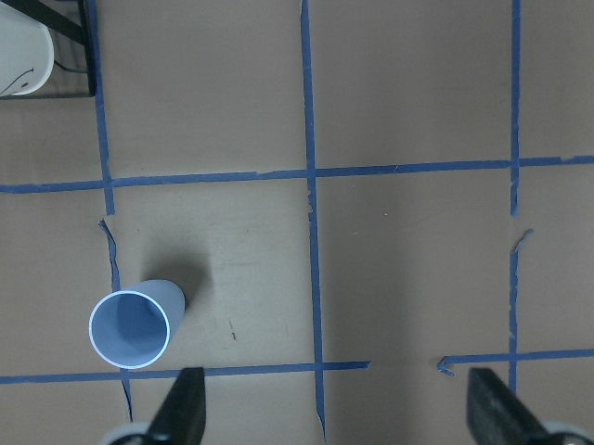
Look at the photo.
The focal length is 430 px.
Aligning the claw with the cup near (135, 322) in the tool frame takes 206 millimeters to the left and 95 millimeters down.
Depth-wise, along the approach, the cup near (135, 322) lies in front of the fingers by 331 millimeters.
